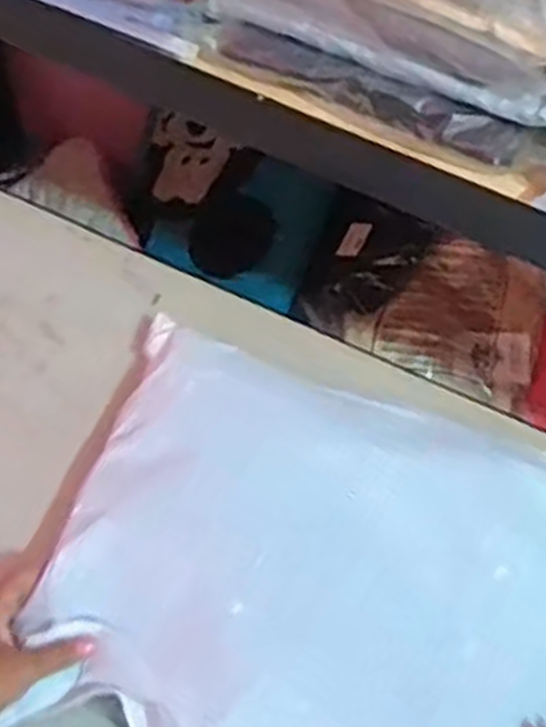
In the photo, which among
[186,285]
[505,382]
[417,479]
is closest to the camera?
[417,479]

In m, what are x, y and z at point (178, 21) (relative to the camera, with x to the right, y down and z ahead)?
(-0.071, -0.260, 0.728)

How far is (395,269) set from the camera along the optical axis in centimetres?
119.1

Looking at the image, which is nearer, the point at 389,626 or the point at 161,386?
the point at 389,626

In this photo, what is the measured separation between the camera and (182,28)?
728 mm

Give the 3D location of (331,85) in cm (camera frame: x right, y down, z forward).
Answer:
(4.5, -21.2, 72.1)

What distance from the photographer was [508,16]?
0.634 meters

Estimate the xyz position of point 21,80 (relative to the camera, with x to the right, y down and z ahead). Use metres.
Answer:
(-0.371, -0.419, 1.424)

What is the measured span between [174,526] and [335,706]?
0.535ft

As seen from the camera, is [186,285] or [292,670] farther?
[186,285]

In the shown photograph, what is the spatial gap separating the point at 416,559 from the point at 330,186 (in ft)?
2.240

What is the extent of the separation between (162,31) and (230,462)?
0.334 metres

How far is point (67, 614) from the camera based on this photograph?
61.0cm

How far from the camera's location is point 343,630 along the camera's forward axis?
59.8 cm

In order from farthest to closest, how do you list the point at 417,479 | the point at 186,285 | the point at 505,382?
the point at 505,382, the point at 186,285, the point at 417,479

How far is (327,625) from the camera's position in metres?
0.599

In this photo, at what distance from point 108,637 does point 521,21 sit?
0.493 metres

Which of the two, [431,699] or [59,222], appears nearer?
[431,699]

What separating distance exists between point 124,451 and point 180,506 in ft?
0.218

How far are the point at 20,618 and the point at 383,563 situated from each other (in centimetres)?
24.7

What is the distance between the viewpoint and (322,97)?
2.387 ft

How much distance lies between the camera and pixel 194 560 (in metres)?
0.624

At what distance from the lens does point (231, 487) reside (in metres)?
0.651
